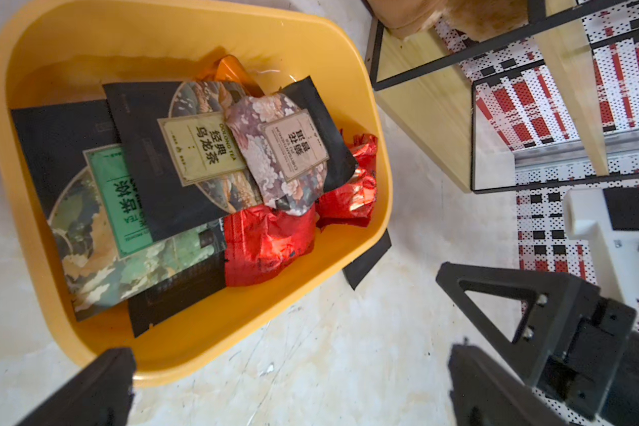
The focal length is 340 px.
If the robot picked up the shallow yellow plastic tub at (87, 37), which way would it have to carry it in the image to reach the red bag at (266, 235), down or up? Answer: down
To end up at the shallow yellow plastic tub at (87, 37), should the red bag at (266, 235) be nudged left or right? Answer: left
